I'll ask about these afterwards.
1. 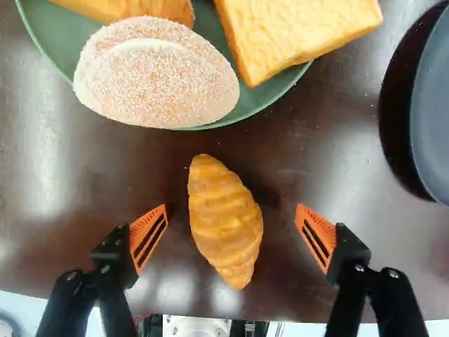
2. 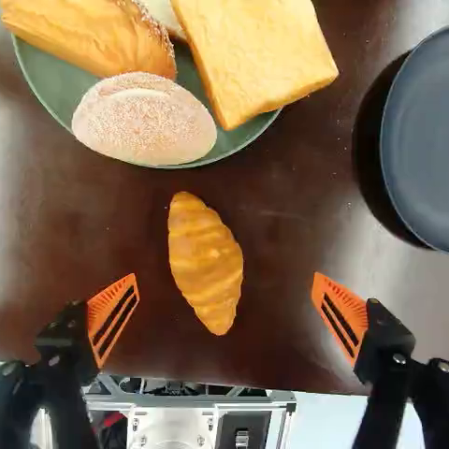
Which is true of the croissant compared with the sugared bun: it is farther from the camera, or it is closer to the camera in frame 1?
Farther
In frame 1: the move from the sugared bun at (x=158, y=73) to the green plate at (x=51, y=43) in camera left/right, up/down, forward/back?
Left 10.2 centimetres, then up 4.8 centimetres, then forward 3.1 centimetres
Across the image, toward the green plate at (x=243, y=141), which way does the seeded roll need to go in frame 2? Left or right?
Right
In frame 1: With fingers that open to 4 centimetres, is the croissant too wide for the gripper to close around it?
Yes
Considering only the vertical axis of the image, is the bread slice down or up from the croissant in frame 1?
Up
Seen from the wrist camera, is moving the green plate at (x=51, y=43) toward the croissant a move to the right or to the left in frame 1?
Right
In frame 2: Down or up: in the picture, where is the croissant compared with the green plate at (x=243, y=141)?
Down
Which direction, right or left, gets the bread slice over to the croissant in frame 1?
Left
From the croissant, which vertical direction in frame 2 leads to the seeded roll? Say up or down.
Up
